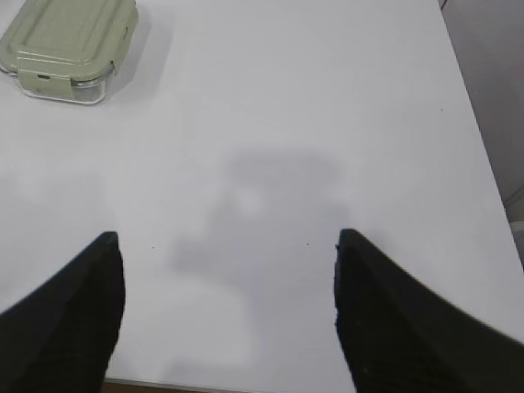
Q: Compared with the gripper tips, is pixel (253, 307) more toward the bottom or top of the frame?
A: bottom
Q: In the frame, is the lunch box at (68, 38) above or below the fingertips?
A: above
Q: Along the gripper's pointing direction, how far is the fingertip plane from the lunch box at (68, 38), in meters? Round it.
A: 0.32
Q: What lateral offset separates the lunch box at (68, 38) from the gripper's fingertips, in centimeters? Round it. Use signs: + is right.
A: -14
